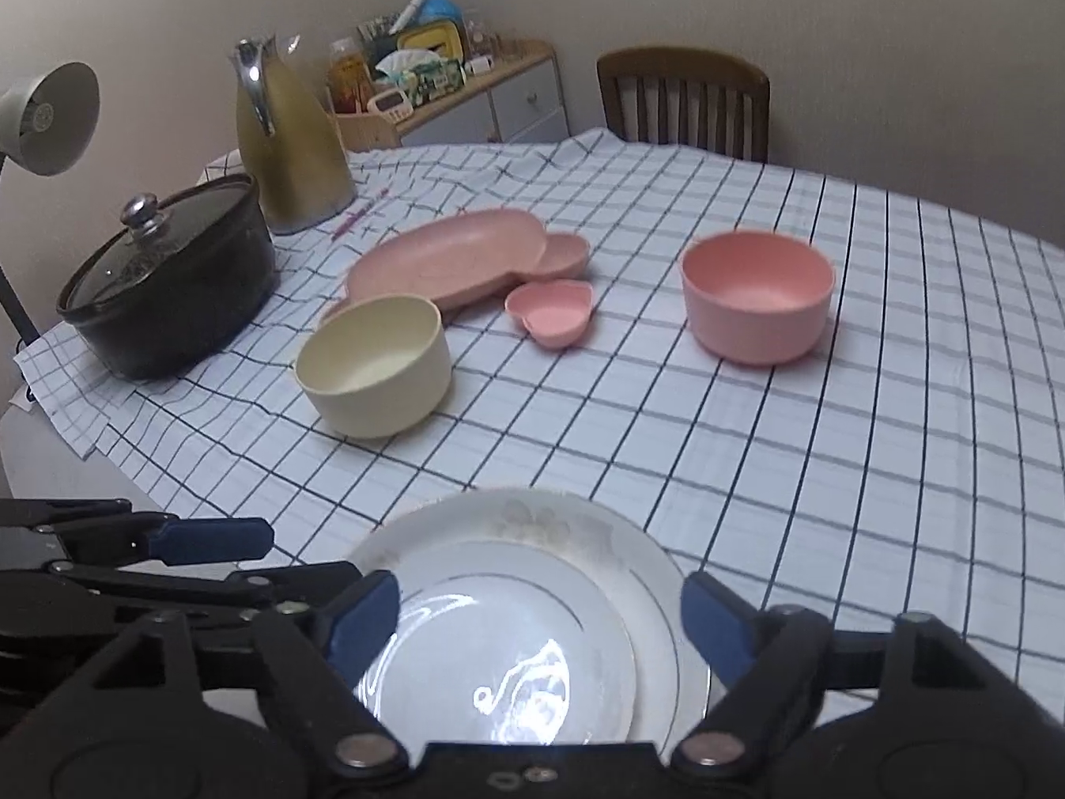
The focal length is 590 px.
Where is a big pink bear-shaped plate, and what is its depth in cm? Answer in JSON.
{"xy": [453, 260], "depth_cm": 56.8}
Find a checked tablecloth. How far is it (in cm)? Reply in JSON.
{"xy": [872, 458], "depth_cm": 33.0}
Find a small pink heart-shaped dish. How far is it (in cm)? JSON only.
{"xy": [553, 310], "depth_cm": 47.9}
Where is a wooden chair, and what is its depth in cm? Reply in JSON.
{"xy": [684, 102], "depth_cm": 116.5}
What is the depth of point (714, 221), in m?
0.550
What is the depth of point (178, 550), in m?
0.201
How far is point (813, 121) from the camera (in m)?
1.069
